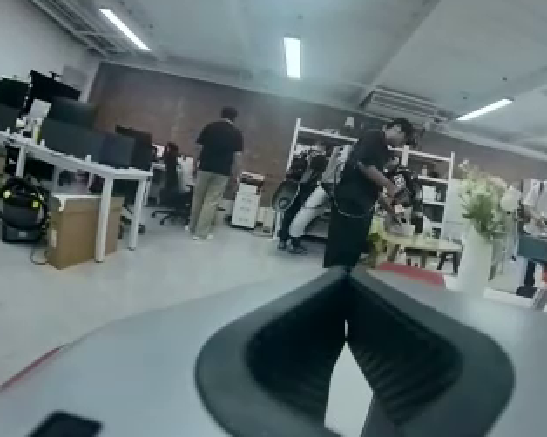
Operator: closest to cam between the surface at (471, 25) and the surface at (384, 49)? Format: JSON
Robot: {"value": "surface at (471, 25)"}
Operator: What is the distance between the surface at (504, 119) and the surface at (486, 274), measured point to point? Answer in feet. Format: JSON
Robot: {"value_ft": 17.0}
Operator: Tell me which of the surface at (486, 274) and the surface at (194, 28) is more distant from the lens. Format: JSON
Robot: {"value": "surface at (194, 28)"}
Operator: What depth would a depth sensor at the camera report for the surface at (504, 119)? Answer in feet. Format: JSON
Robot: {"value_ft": 11.4}
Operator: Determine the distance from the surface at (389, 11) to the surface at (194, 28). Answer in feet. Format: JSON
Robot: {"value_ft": 9.4}
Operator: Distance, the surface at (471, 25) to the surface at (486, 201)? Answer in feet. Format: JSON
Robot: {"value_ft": 8.8}
